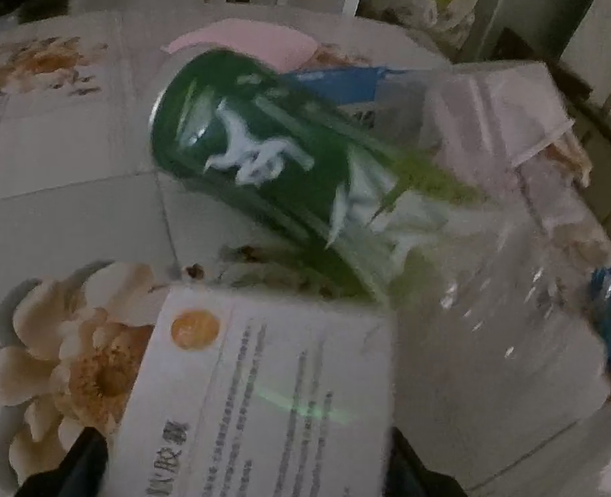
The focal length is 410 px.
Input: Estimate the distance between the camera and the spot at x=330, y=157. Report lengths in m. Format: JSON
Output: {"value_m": 0.150}
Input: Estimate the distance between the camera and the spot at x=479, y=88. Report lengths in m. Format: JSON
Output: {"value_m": 0.200}
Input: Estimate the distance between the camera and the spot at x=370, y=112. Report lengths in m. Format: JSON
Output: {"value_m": 0.250}
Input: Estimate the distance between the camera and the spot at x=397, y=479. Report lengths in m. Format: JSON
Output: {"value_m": 0.082}
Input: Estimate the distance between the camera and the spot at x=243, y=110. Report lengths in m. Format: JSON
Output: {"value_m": 0.153}
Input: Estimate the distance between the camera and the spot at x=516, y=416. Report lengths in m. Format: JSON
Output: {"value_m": 0.168}
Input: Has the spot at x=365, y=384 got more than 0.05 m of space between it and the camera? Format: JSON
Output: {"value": true}
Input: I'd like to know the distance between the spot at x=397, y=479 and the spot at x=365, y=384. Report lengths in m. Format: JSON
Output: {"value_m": 0.024}
